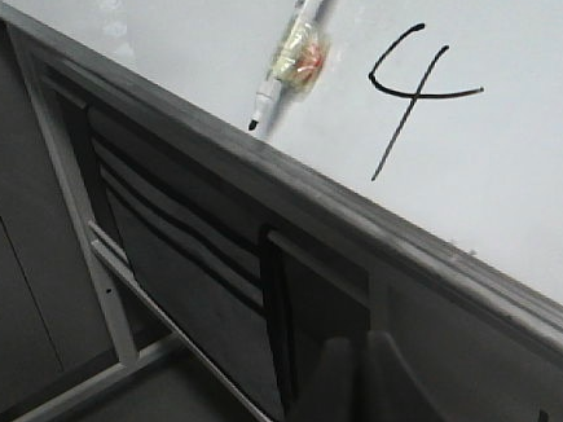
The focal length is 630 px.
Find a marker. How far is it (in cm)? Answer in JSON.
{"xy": [298, 39], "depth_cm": 43.3}
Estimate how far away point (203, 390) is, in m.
1.378
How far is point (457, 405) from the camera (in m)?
0.467
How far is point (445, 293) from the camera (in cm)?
34.5
